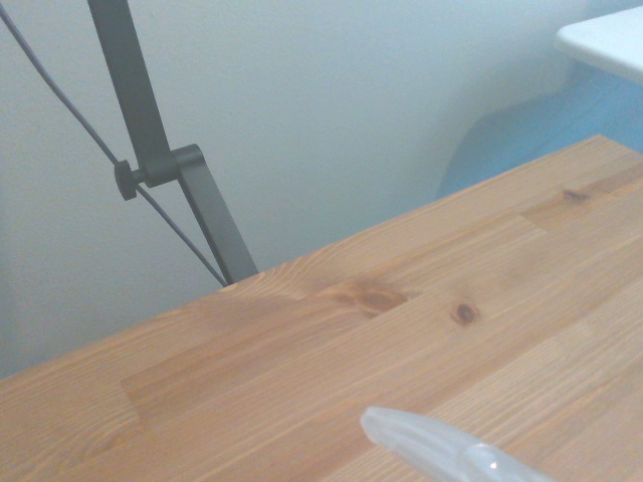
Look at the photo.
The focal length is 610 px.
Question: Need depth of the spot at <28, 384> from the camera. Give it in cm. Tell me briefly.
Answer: Looks like 38.2 centimetres.

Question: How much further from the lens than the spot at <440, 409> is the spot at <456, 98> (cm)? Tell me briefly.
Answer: by 69.2 centimetres

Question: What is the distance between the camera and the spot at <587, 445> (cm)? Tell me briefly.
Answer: Depth: 35.0 centimetres.

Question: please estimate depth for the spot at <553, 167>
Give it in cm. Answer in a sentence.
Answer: It's 60.0 centimetres away.

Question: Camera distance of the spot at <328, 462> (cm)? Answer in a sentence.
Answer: The depth is 34.0 centimetres.

